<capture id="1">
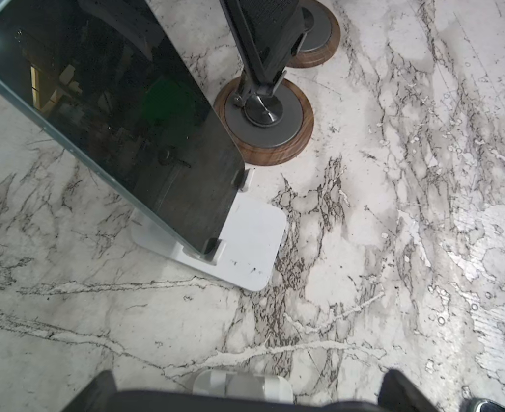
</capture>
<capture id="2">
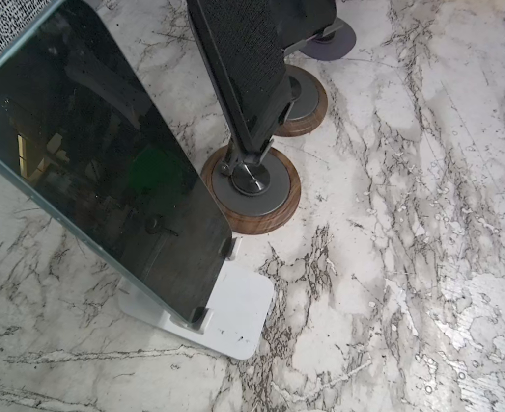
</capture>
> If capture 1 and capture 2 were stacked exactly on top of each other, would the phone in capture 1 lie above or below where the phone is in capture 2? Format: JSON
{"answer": "above"}
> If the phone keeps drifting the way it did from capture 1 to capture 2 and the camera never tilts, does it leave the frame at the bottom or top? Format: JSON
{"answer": "bottom"}
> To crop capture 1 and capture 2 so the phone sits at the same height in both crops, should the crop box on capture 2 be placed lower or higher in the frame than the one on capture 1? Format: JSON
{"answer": "lower"}
